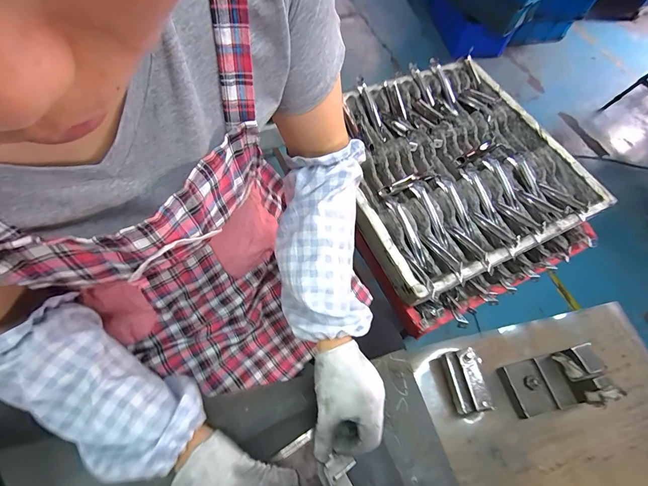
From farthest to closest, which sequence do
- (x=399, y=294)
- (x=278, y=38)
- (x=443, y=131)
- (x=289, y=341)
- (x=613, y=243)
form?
1. (x=613, y=243)
2. (x=443, y=131)
3. (x=399, y=294)
4. (x=289, y=341)
5. (x=278, y=38)

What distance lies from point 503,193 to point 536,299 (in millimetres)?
676

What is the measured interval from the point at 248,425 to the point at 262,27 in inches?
16.20

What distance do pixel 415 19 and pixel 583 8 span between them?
0.958 m

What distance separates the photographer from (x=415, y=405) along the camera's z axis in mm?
420

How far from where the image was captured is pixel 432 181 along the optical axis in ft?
2.455

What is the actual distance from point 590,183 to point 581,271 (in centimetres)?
121.3

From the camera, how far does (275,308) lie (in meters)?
0.524

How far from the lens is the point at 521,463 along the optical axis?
398 mm

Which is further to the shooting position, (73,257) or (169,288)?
(169,288)

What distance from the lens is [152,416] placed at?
34.1 cm

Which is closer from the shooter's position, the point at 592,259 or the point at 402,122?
the point at 402,122

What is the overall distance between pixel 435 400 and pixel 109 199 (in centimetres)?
42.6

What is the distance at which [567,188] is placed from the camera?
31.69 inches

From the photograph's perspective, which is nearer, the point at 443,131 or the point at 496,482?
the point at 496,482

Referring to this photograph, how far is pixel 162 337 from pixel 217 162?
0.290 metres

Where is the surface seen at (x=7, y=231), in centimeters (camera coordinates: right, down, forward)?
(-20.1, -0.8, 20.9)

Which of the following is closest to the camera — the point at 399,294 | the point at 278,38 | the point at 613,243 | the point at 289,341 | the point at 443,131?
the point at 278,38

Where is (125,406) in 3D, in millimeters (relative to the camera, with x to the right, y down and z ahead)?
(-203, 168, 337)

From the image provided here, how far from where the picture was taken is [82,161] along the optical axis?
0.213 metres

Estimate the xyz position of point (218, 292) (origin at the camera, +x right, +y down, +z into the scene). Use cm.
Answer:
(-14.9, 6.9, 46.5)

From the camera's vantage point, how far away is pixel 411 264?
2.133ft

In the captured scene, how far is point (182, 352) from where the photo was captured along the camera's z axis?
44.8 centimetres
